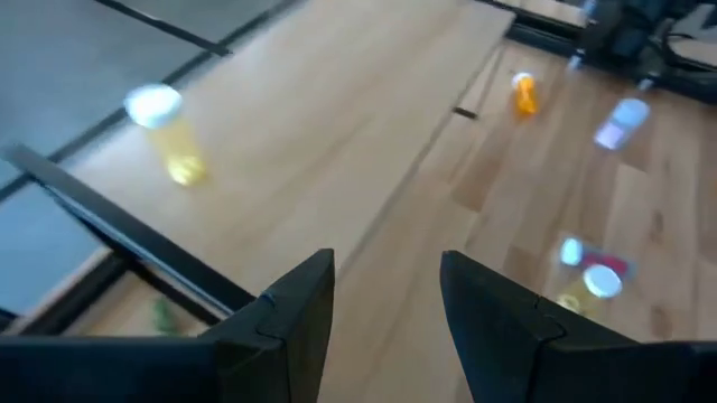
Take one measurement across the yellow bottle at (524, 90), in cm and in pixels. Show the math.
Physical span ≈ 6.6 cm
Endpoints: (522, 72), (528, 115)
Span in pixels = √((528 − 522)² + (115 − 72)²) = 43 px
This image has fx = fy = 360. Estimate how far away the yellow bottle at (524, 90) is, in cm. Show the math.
Depth = focal length × physical span / span in pixels = 360 × 6.6 / 43 = 55.3 cm
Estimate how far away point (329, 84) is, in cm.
30.7
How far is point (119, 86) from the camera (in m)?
1.754
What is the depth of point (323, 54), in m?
0.330
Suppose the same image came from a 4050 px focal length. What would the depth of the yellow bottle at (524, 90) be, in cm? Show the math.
Depth = focal length × physical span / span in pixels = 4050 × 6.6 / 43 = 621.6 cm
